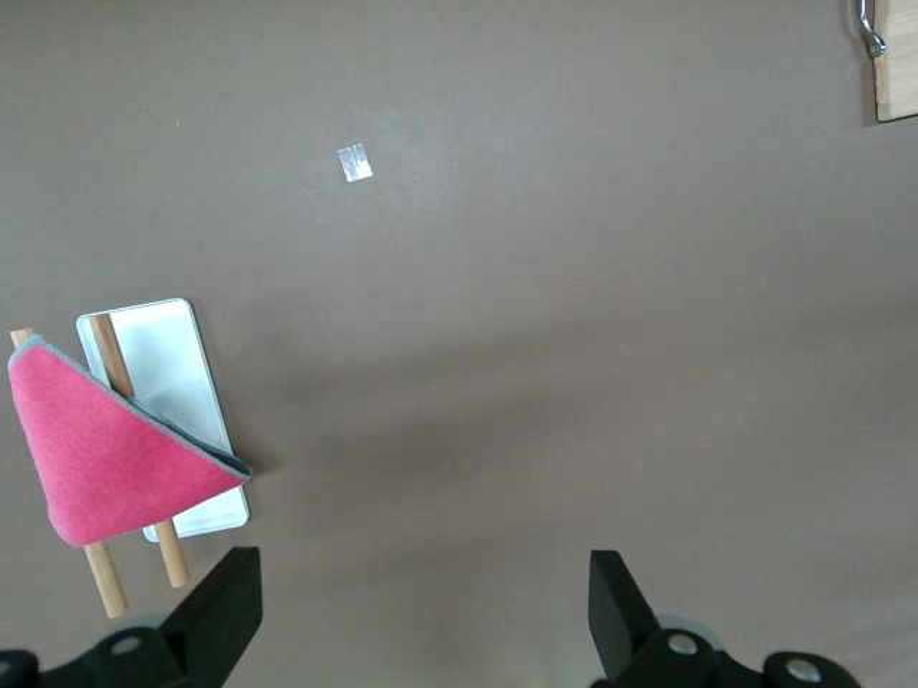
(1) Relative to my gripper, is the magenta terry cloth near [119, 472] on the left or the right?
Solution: left
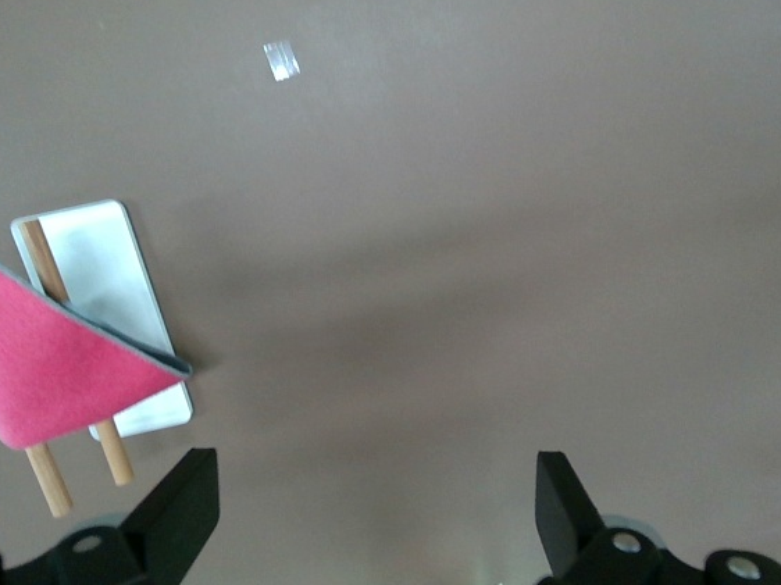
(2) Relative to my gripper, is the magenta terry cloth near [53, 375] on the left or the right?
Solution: left
